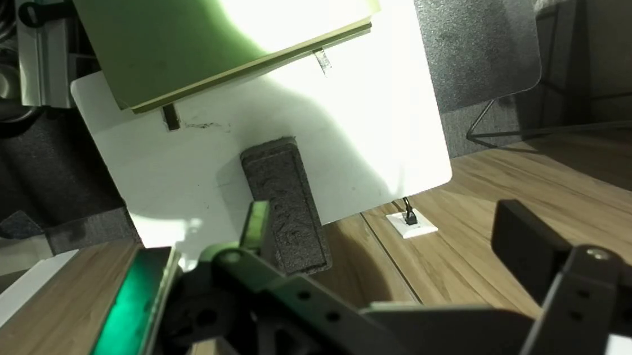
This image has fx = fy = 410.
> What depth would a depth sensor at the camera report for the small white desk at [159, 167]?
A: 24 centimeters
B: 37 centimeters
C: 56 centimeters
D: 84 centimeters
B: 37 centimeters
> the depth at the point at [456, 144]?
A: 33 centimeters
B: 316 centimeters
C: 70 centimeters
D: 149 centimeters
D: 149 centimeters
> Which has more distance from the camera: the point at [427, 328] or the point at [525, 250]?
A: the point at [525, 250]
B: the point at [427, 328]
A: the point at [525, 250]
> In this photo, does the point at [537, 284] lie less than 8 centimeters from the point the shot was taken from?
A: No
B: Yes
A: No
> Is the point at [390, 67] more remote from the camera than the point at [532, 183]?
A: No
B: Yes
A: No
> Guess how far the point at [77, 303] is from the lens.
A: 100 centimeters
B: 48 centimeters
A: 100 centimeters
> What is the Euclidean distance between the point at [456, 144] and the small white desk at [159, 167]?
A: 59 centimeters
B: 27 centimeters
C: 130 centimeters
C: 130 centimeters
